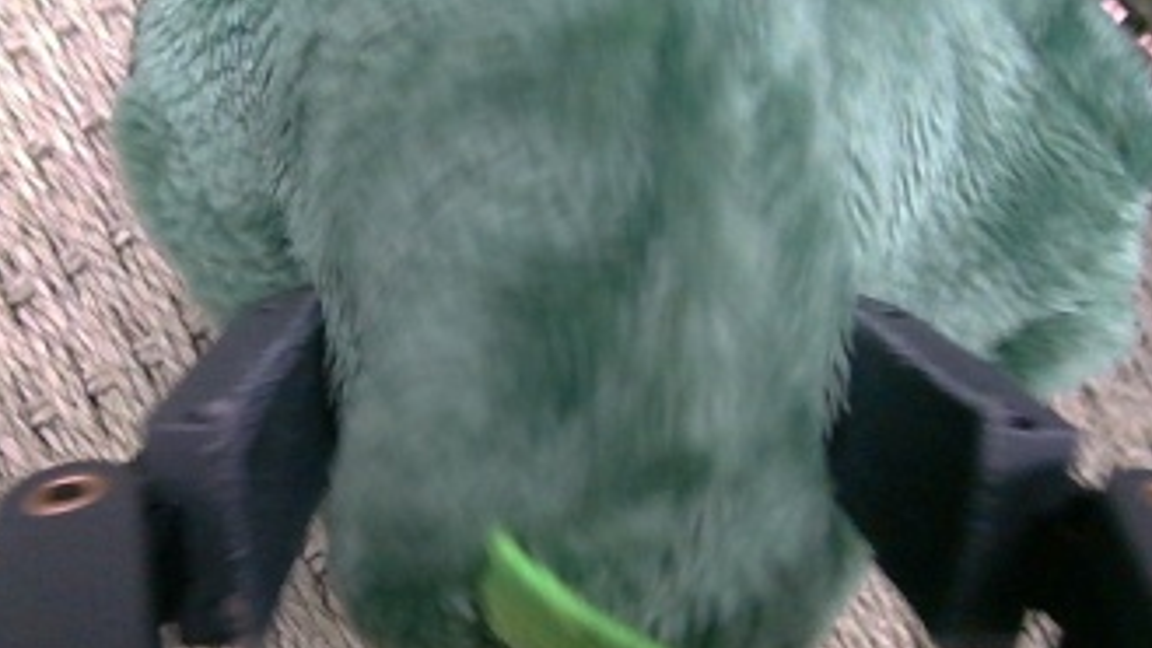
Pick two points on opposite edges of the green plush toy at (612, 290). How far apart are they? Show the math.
Physical size ≈ 12.4 cm
Edge pixels: (197, 290), (1129, 290)
Size in the image = 1129 - 197 = 932 px
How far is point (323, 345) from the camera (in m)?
0.09
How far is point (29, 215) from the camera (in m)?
0.16
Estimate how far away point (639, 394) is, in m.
0.08
